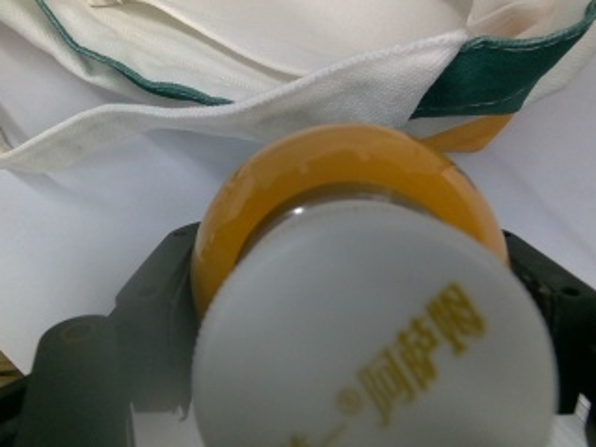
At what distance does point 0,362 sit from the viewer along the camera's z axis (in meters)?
0.364

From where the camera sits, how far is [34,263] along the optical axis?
0.245 meters

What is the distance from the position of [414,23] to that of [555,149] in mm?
101

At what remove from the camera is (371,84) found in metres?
0.104

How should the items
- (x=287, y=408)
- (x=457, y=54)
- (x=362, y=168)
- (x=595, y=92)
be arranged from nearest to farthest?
(x=287, y=408) < (x=362, y=168) < (x=457, y=54) < (x=595, y=92)

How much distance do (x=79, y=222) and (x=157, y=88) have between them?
0.475 feet

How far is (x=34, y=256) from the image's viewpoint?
0.801ft

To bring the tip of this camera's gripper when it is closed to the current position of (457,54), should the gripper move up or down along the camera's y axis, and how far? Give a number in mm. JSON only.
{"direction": "up", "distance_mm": 52}

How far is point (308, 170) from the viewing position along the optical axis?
76 millimetres

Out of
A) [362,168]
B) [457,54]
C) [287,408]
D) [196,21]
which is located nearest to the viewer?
[287,408]

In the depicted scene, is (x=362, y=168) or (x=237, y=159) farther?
(x=237, y=159)

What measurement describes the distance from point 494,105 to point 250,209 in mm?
89

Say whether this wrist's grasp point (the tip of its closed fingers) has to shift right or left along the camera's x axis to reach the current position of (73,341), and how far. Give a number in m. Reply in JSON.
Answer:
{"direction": "left", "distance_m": 0.045}

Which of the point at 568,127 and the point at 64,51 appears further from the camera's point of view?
the point at 568,127

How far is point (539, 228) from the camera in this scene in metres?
0.218

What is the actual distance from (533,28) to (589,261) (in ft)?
0.448

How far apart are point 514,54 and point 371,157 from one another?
55 millimetres

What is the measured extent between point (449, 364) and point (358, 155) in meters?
0.040

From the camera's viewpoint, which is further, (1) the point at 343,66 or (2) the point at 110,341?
(1) the point at 343,66

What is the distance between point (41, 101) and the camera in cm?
23.3

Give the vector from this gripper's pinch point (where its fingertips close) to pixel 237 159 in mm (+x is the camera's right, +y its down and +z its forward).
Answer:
(-43, -44, 113)

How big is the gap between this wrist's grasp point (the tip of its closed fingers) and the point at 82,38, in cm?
11.0

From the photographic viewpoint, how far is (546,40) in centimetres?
9.5

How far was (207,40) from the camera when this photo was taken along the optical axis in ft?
0.527

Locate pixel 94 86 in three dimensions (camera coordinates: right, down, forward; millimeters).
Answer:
(-116, -78, 229)

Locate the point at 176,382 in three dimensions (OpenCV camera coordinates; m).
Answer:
(-0.022, 0.029, 0.074)

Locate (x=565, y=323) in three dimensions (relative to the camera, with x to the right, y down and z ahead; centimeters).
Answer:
(4.9, 1.8, 7.3)
